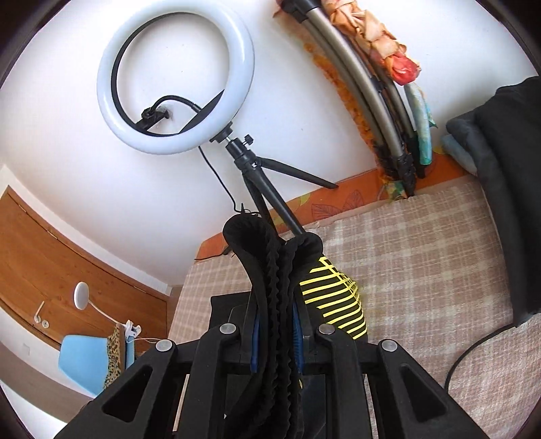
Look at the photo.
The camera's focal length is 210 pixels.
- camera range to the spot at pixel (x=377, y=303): 209 millimeters
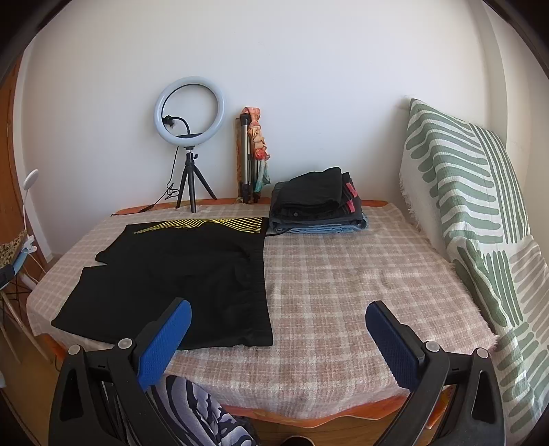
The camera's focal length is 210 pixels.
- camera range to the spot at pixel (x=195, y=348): 247 millimeters
